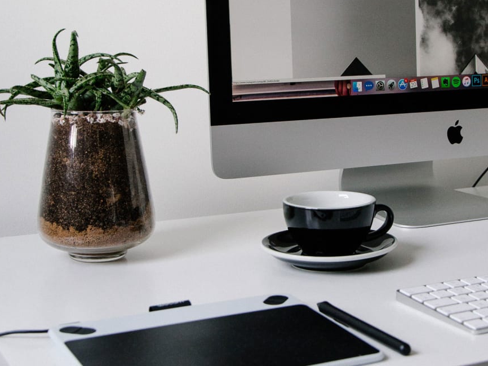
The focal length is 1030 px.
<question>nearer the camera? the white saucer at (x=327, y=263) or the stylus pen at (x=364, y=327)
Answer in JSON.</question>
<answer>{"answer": "stylus pen"}</answer>
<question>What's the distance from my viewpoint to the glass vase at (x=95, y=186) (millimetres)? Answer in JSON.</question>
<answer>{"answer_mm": 1153}</answer>
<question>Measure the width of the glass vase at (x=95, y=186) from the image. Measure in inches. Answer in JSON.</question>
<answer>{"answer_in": 4.7}</answer>
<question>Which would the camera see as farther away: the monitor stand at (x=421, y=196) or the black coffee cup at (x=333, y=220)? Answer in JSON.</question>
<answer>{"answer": "monitor stand"}</answer>
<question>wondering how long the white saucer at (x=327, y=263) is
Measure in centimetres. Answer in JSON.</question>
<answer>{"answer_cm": 14.1}</answer>
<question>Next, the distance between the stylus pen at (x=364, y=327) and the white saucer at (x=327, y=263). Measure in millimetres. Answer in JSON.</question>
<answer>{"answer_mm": 170}</answer>
